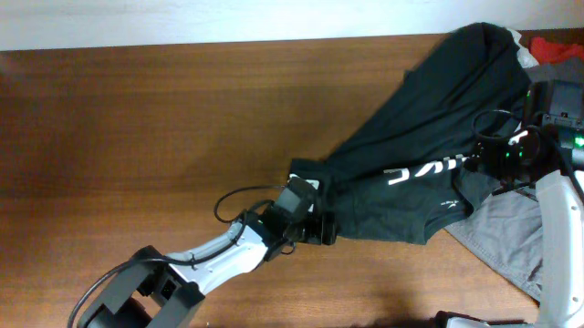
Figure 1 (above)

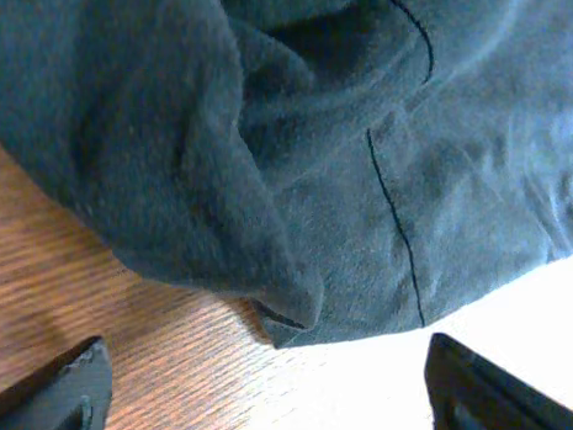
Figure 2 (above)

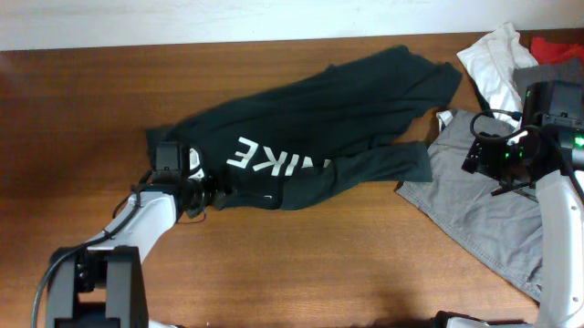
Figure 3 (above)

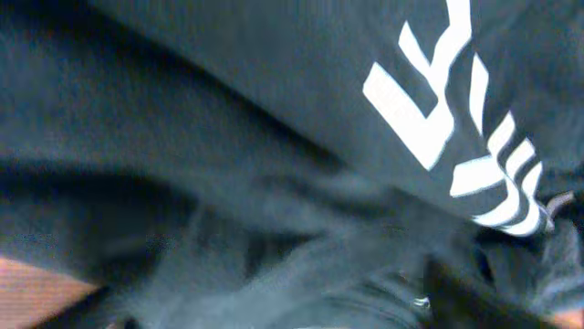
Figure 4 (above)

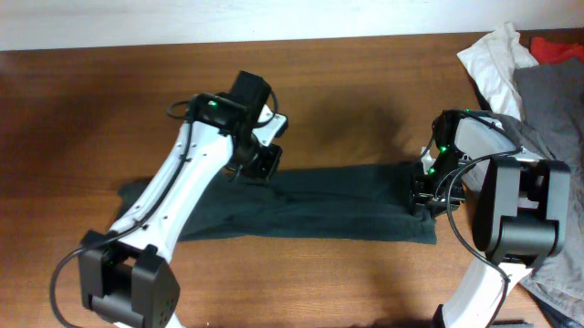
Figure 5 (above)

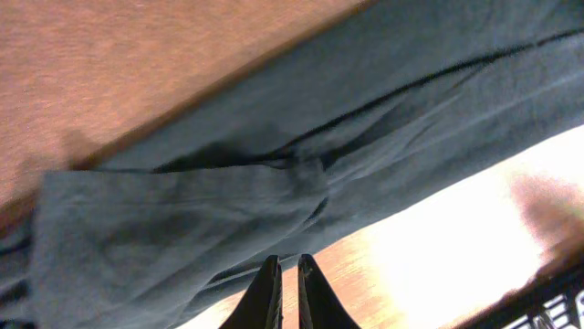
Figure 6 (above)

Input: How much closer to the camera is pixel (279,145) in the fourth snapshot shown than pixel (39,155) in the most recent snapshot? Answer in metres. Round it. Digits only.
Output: 0.08
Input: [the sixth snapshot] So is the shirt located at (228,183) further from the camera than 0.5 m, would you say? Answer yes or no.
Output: no
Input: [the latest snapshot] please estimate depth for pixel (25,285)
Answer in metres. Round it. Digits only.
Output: 0.20
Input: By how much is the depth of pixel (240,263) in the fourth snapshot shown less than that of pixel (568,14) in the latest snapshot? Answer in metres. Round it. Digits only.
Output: 0.13
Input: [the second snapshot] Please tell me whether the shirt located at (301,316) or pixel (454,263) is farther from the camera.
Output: pixel (454,263)
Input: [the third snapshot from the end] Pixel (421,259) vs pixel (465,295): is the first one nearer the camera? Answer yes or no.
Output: no
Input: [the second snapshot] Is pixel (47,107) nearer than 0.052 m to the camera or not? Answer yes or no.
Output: no
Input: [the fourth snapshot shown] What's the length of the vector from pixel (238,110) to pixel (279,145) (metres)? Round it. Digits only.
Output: 0.02
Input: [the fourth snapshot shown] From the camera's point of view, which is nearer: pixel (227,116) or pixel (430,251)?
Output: pixel (227,116)
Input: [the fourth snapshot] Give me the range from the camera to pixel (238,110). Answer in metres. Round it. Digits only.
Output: 0.11
